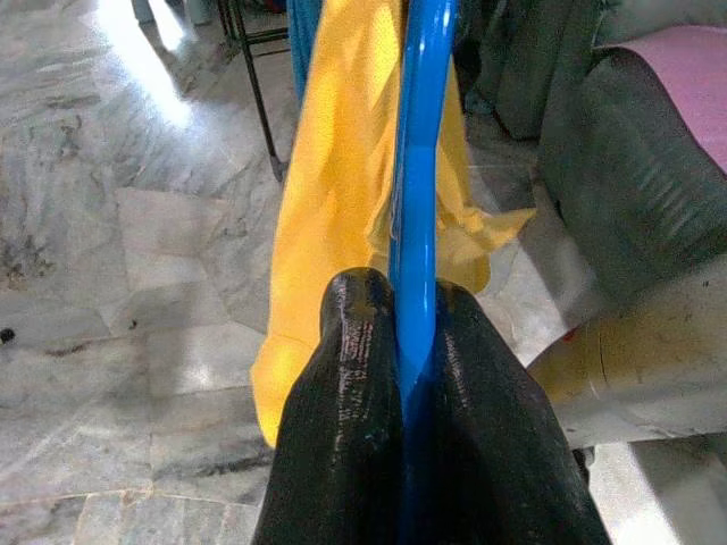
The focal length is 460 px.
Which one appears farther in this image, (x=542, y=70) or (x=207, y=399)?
(x=542, y=70)

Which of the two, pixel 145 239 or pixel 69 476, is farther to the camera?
pixel 145 239

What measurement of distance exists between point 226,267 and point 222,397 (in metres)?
0.315

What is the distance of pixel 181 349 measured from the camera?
0.918 metres

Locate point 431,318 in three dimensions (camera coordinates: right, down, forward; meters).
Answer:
(0.010, 0.007, 0.075)

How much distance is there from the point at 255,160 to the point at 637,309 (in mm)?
1156

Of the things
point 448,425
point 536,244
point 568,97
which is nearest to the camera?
point 448,425

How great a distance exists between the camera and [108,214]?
1.158 meters

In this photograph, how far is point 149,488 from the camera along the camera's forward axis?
29.95 inches

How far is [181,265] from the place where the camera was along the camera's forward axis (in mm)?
1052

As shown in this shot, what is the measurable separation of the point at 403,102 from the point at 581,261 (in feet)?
3.554

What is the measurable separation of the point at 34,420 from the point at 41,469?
0.097 metres

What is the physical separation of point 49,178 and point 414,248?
1.478m

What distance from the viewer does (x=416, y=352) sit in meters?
0.073

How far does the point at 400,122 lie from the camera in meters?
0.092

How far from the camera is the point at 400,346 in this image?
0.073 m

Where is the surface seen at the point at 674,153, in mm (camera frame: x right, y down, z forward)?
(446, -174, 662)

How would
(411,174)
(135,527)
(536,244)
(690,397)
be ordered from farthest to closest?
(536,244), (135,527), (690,397), (411,174)

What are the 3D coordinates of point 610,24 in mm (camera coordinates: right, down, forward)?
(414, -424, 775)

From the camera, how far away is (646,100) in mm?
703

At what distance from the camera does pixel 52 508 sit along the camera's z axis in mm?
743

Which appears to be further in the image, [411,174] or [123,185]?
[123,185]

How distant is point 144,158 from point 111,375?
68.2 cm
